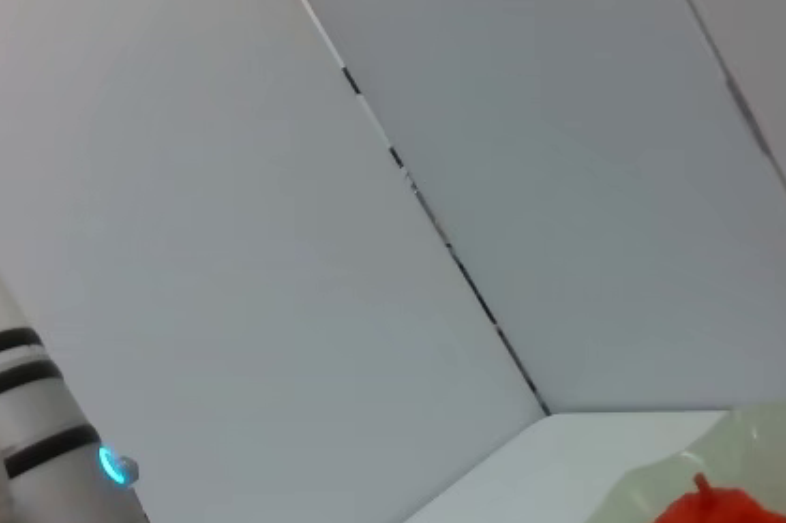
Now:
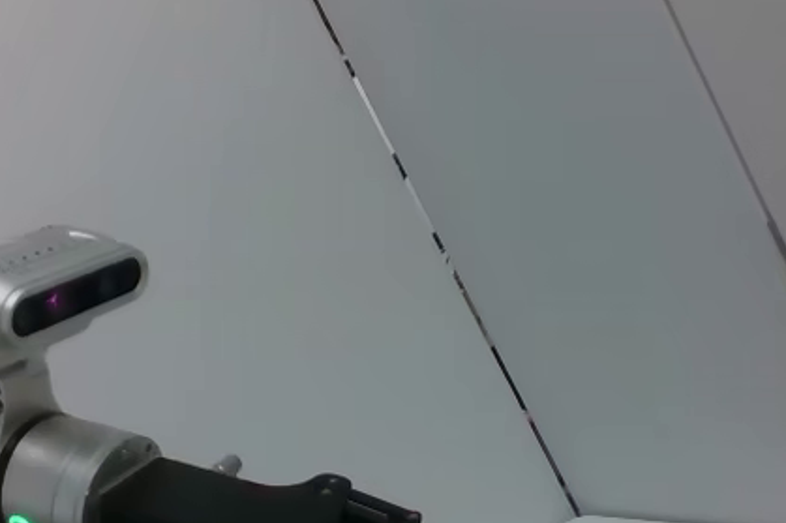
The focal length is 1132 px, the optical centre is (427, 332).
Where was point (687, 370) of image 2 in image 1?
[650, 250]
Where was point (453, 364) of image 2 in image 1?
[410, 267]
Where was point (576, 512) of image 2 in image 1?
[546, 411]
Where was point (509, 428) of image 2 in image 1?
[472, 329]
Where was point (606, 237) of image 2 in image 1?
[559, 116]
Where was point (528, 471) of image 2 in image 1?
[493, 372]
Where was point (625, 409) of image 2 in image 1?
[589, 298]
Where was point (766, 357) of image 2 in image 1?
[730, 227]
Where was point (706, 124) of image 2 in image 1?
out of view
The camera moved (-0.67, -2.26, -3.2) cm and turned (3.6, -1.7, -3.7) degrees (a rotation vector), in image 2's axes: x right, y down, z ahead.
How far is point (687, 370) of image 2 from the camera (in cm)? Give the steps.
Same point in image 1: (650, 250)
Lens distortion: small
Corrected for the turn = (650, 250) rotated by (-3.6, 1.7, 3.7) degrees = (687, 337)
Shift in y = 337 − 370 = -33 px
Pixels from centre = 337 − 332 = 5 px
Depth = (focal length × move down − pixels from centre × move ahead) ÷ shift = (1132 × (-2.26) − 5 × (-3.2)) ÷ (-33) = (-2558.32 − (-16)) ÷ (-33) = -2542.32 ÷ (-33) = 77.0 cm
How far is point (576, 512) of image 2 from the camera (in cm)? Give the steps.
Same point in image 1: (546, 411)
Lens distortion: small
Corrected for the turn = (546, 411) rotated by (-3.6, 1.7, 3.7) degrees = (573, 492)
Shift in y = 492 − 512 = -20 px
Pixels from centre = 492 − 332 = 160 px
Depth = (focal length × move down − pixels from centre × move ahead) ÷ shift = (1132 × (-2.26) − 160 × (-3.2)) ÷ (-20) = (-2558.32 − (-512)) ÷ (-20) = -2046.32 ÷ (-20) = 102.3 cm
